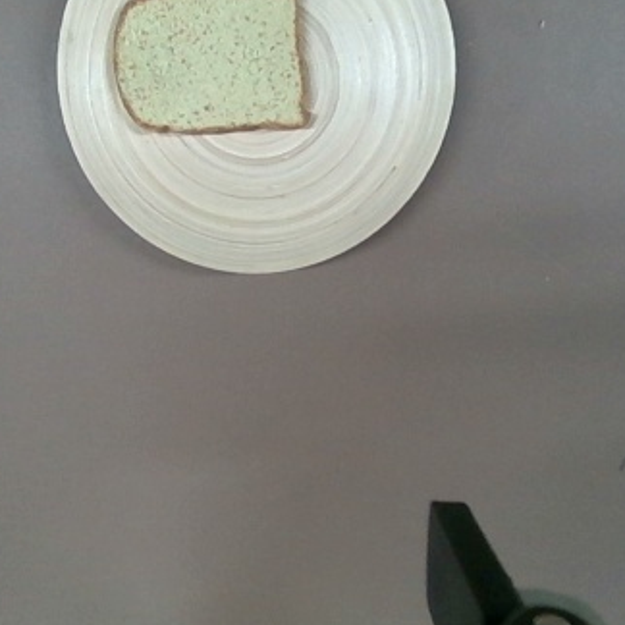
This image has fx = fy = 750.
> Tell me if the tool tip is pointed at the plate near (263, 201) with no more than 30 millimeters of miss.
no
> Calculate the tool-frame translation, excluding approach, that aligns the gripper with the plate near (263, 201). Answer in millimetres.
Right by 16 millimeters / up by 73 millimeters.
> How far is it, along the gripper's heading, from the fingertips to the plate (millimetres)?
Roughly 442 millimeters.
